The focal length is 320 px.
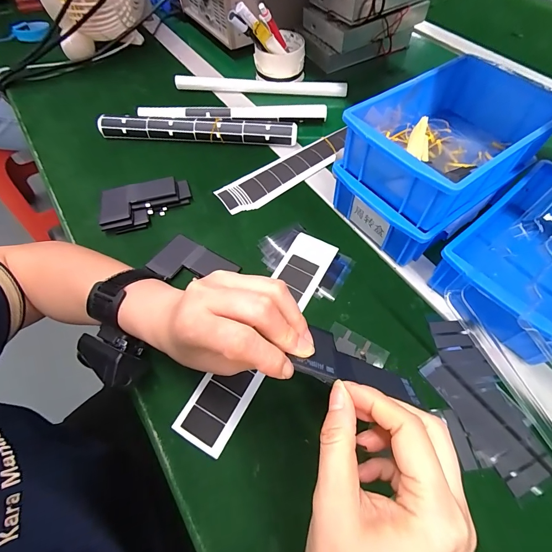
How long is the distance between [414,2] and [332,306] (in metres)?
0.592

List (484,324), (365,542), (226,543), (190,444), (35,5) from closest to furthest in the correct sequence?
(365,542)
(226,543)
(190,444)
(484,324)
(35,5)

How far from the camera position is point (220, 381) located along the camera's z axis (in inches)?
11.71

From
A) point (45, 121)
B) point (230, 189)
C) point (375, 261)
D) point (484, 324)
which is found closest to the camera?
point (484, 324)

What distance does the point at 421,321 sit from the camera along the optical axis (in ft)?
1.091

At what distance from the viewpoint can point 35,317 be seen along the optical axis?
0.330m

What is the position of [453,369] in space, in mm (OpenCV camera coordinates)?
(170, 89, 302)

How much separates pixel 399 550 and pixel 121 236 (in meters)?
0.398

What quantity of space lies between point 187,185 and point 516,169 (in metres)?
0.399

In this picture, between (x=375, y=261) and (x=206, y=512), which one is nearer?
(x=206, y=512)

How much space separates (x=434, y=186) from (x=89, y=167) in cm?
46.2

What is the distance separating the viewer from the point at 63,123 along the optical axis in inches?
20.44

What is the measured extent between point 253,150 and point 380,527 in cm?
45.3

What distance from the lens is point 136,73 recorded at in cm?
60.7

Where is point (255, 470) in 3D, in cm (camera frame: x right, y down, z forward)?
(-1.7, 16.3, 26.4)

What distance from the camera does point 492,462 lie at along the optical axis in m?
0.264

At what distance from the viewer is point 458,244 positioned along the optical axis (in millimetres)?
299

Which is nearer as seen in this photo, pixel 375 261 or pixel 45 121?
pixel 375 261

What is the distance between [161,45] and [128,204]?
0.453 metres

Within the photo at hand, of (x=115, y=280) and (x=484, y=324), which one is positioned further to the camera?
(x=484, y=324)

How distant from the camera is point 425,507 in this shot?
0.135 meters

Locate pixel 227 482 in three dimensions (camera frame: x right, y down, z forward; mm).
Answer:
(-40, 170, 260)

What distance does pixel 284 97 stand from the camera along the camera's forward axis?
21.80 inches
